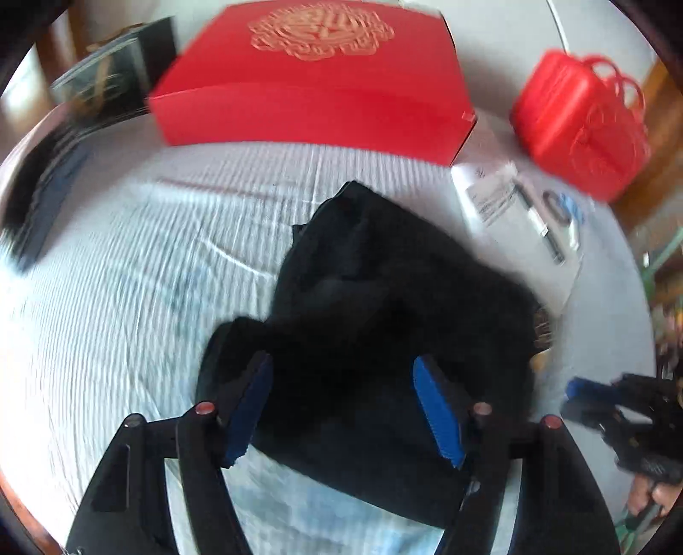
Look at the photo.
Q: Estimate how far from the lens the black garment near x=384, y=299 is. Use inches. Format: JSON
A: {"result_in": 6.0}
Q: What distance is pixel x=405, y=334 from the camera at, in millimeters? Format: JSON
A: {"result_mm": 151}
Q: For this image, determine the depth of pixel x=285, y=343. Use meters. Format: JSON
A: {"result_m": 0.138}
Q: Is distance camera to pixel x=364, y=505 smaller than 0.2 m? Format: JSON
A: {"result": true}
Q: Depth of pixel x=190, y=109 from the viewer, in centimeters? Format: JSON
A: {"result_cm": 18.5}
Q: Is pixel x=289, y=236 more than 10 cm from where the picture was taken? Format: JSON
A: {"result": true}
